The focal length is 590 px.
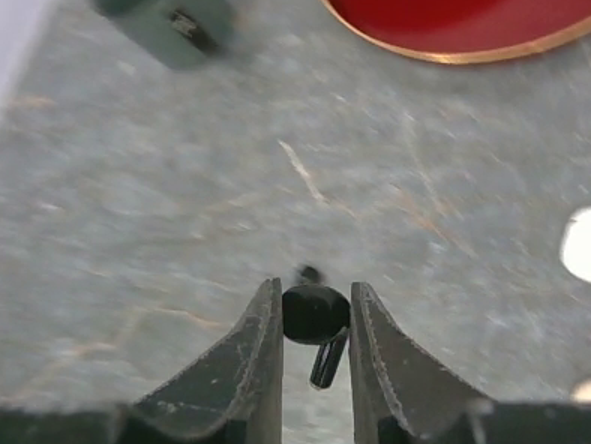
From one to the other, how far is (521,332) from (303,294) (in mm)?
252

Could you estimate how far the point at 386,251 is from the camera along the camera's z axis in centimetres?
40.7

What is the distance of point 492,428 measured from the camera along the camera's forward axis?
0.112 ft

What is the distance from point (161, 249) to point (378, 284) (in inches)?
7.47

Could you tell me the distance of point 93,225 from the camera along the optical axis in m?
0.528

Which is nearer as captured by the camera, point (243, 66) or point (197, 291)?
point (197, 291)

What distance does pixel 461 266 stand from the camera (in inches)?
15.02

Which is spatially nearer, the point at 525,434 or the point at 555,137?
the point at 525,434

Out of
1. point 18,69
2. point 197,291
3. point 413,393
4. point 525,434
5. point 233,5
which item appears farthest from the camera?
point 18,69

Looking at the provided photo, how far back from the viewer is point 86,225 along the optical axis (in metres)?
0.532

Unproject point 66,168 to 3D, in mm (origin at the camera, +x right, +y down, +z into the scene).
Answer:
(-216, -51, 565)

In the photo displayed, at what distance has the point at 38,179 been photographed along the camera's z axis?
57.7 cm

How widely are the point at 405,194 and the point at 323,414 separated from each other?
6.35 inches

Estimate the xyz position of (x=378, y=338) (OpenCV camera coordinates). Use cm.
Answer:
(1.5, 2.1, 10.5)

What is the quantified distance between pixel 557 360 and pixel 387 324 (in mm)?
273

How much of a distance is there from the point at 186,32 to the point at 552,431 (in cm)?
46.0

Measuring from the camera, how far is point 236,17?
53.4 centimetres

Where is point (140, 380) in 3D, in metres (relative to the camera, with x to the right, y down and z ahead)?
(-0.119, 0.122, 0.459)

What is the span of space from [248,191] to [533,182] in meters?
0.215

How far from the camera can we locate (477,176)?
1.296 ft

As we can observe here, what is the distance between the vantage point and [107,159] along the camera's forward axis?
546 mm

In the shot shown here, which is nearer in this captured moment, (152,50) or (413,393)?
(413,393)

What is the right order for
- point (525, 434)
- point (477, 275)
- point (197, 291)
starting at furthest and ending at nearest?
point (197, 291)
point (477, 275)
point (525, 434)
